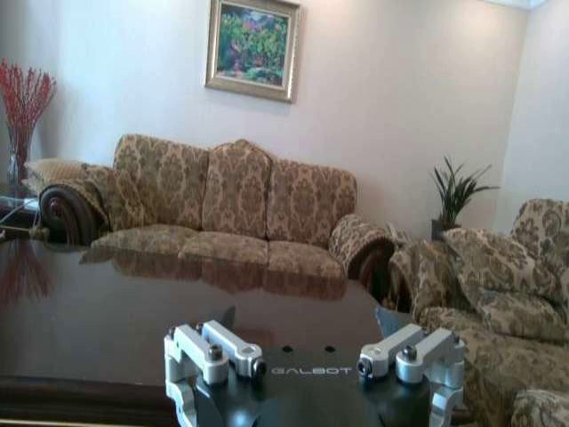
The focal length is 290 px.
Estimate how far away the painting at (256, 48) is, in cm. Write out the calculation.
Real span ≈ 79.3 cm
Endpoints: (209, 44), (295, 52)
Span in the image = √((295 − 209)² + (52 − 44)²) = 86 px
Distance from the camera = focal length × real span / span in the image = 290 × 79.3 / 86 = 267.4 cm
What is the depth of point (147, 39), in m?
2.598
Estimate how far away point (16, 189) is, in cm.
225.8
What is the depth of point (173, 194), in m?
2.397
